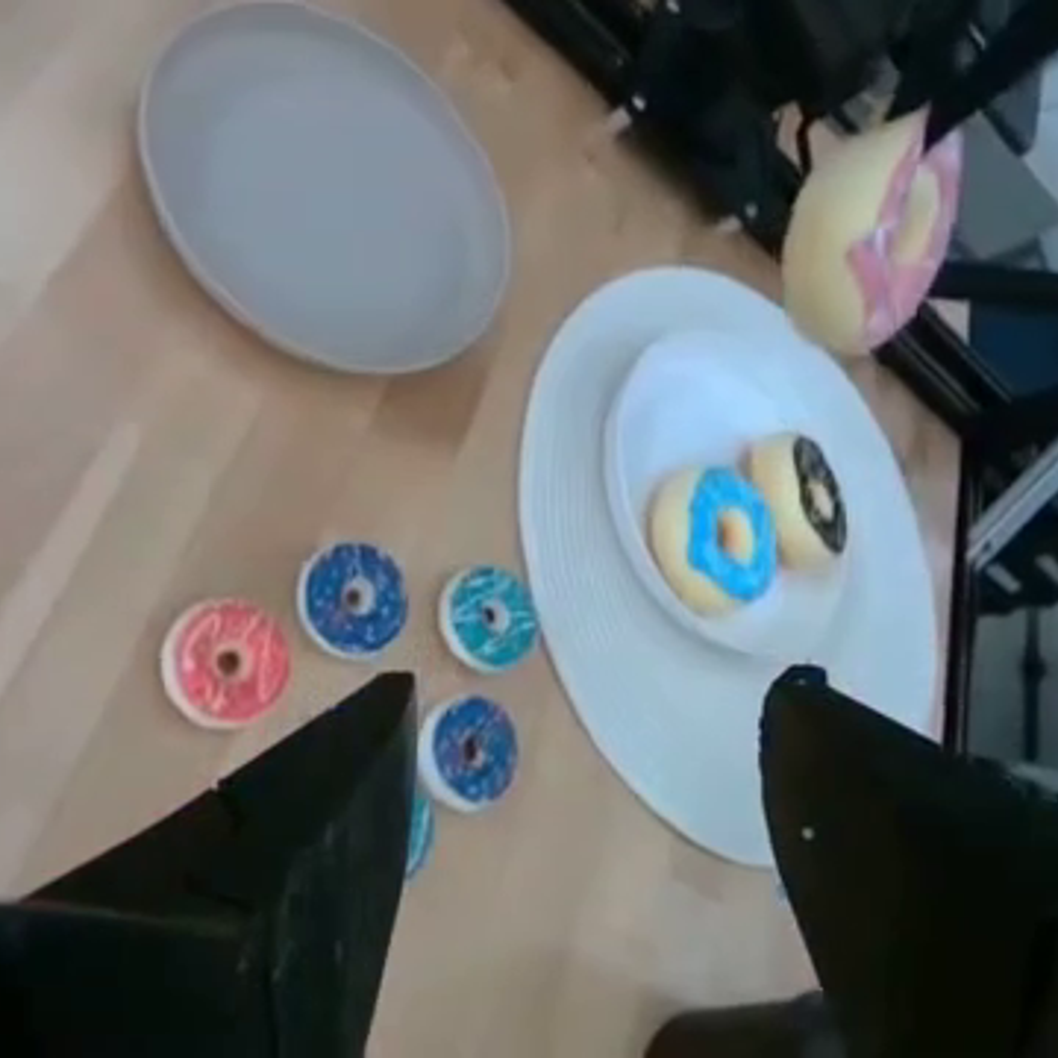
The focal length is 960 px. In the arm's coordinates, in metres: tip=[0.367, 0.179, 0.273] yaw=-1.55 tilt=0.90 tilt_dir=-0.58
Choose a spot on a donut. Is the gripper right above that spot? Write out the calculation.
Donut: pixel (712, 524)
Spot straight below the gripper: (65, 825)
Offset right in the picture ≈ 0.295 m
Offset up in the picture ≈ 0.164 m
Picture right, in the arm's axes = (cos(yaw), sin(yaw)) = (cos(-1.55), sin(-1.55)) = (0.021, -1.000)
Picture up, in the arm's axes = (-sin(yaw), cos(yaw)) = (1.000, 0.021)
Move = offset right × picture right + offset up × picture up = 0.295 × (0.021, -1.000) + 0.164 × (1.000, 0.021) = (0.170, -0.292) m
Goal = tip + move = (0.367, 0.179) + (0.170, -0.292) = (0.537, -0.113) m
Distance to move = √(0.170² + (-0.292)²) = 0.338 m
Lined up (within 0.02 m)? 0.338 ≥ 0.02, so no
